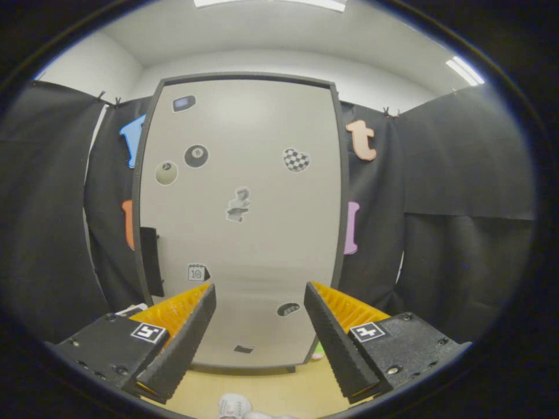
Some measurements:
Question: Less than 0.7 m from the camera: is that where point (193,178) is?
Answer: yes

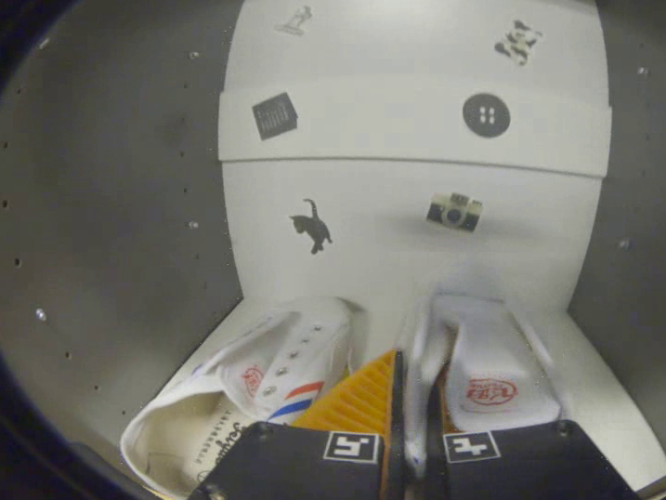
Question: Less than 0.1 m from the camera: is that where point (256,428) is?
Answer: yes

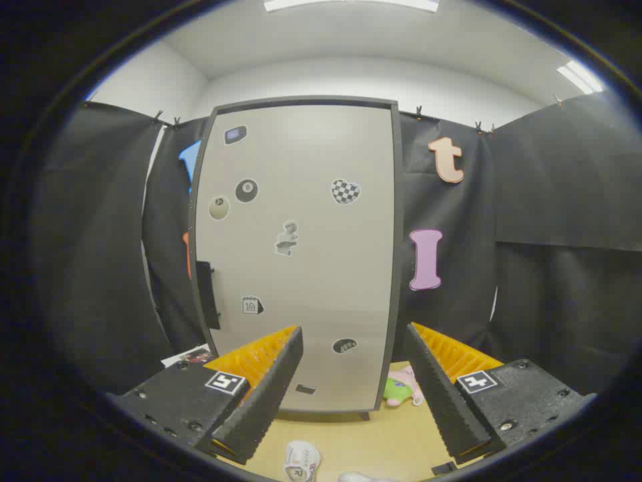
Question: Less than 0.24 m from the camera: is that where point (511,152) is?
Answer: no

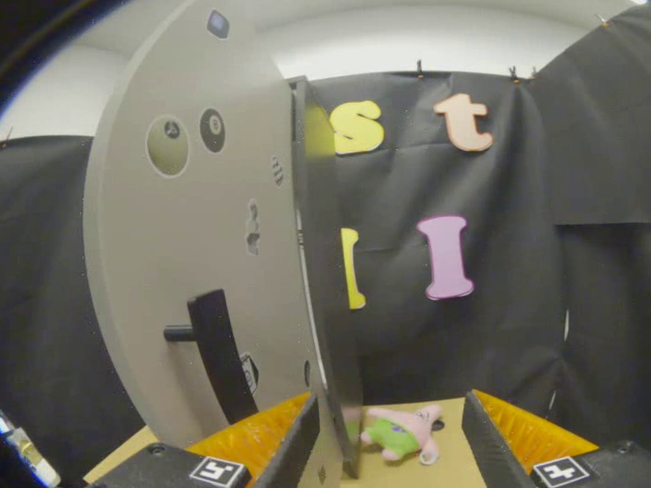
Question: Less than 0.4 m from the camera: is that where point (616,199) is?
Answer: no

